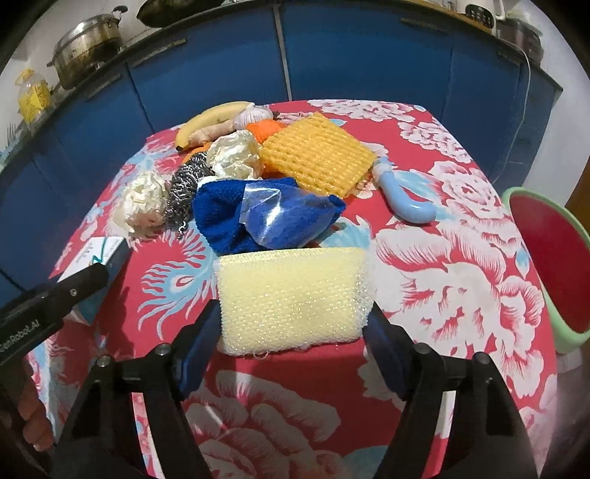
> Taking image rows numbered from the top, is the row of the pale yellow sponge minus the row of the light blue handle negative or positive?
Positive
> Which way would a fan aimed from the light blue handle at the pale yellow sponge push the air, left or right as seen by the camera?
Left
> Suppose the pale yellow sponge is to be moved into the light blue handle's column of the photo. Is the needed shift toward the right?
Yes
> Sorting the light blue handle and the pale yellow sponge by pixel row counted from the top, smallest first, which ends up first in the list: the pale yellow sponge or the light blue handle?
The light blue handle
